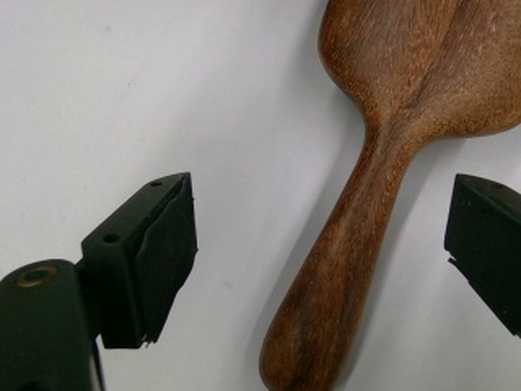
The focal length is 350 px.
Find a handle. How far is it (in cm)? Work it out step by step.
Location: (313, 329)
Opposite edges: (310, 253), (369, 280)
Size in pixels = sqrt((369 - 310)**2 + (280 - 253)**2) = 65 px
Physical size ~ 2.3 cm
Distance = focal length * physical size / size in pixels = 350 * 2.3 / 65 = 12.4 cm
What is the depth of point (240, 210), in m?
0.154
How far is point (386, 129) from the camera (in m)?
0.122
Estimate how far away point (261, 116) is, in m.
0.160
